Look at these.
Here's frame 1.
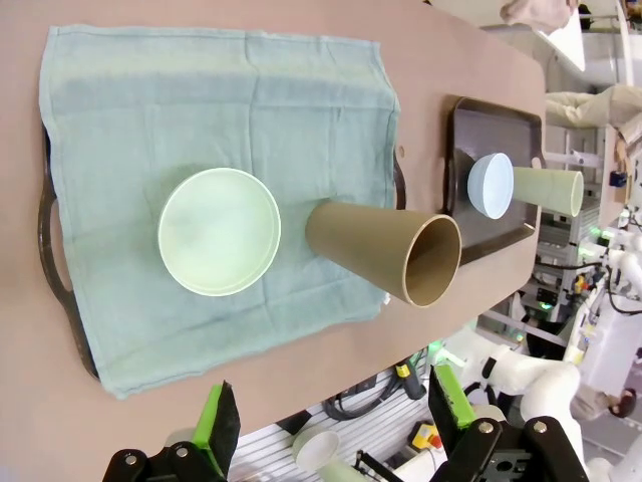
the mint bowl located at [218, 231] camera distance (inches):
13.5
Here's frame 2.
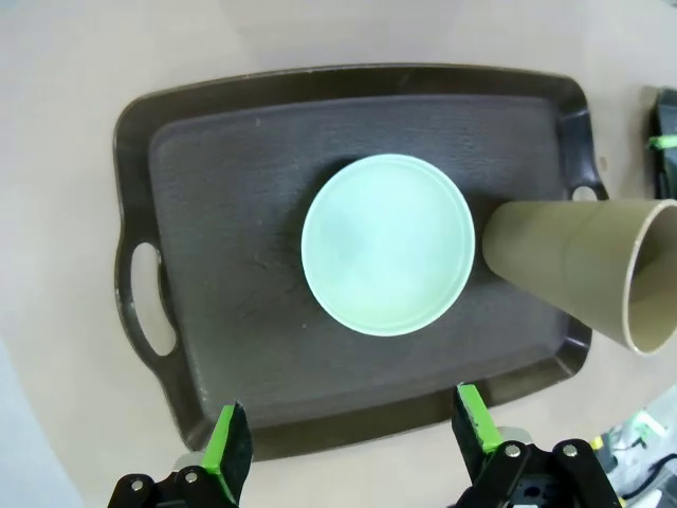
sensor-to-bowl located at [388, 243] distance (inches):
10.6
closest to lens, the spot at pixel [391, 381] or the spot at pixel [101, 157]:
spot at pixel [101, 157]
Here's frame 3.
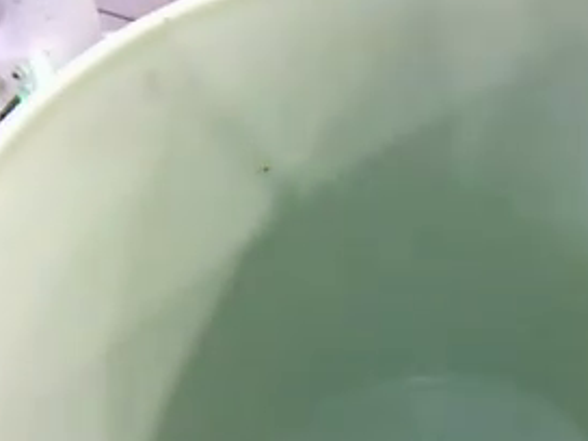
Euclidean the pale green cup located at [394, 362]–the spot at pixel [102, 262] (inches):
2.7
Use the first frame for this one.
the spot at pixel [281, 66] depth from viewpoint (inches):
13.9
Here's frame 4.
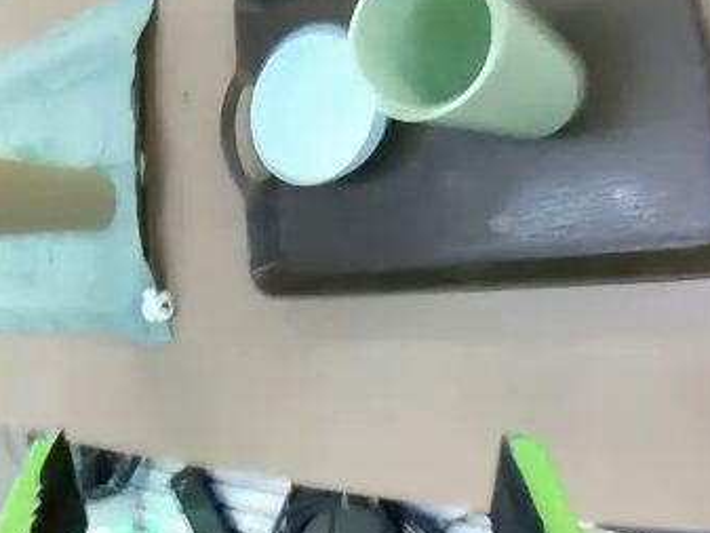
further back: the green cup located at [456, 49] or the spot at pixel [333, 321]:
spot at pixel [333, 321]
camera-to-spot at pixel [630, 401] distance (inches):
18.7
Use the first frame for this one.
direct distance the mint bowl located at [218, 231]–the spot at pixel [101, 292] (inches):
5.0
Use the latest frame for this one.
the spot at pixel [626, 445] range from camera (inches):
18.8
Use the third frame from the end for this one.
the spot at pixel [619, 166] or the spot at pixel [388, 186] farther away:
spot at pixel [619, 166]
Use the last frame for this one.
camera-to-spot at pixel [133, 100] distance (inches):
27.6
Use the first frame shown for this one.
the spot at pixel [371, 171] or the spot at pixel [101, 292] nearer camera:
spot at pixel [101, 292]
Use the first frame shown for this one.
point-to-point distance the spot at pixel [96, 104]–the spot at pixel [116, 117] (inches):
0.9
